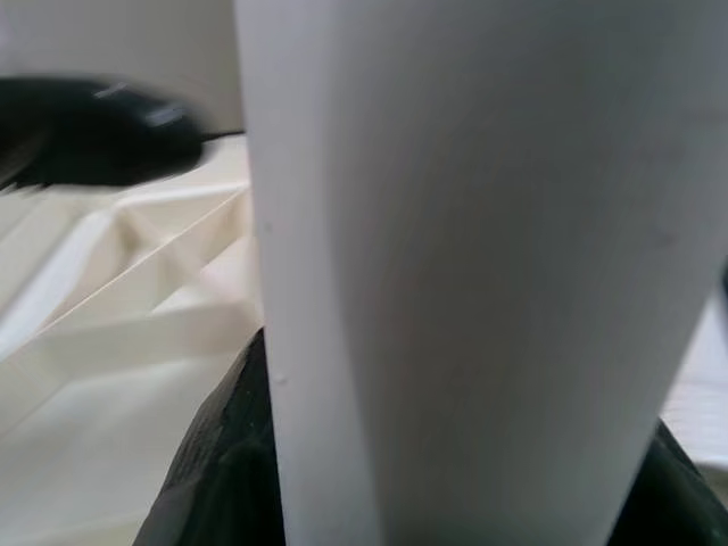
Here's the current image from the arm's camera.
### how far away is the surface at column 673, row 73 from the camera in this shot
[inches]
I'd estimate 1.7 inches.

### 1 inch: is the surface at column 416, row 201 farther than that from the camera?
yep

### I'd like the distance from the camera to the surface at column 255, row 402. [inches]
It's 2.5 inches away.

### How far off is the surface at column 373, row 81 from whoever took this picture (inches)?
1.8 inches or so.

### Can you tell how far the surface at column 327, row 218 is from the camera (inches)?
Looks like 2.0 inches.

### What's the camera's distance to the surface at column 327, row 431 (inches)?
The camera is 2.2 inches from the surface at column 327, row 431.

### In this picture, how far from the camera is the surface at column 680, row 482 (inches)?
That's 2.4 inches.

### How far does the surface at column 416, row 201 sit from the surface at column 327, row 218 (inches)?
Looks like 0.4 inches.

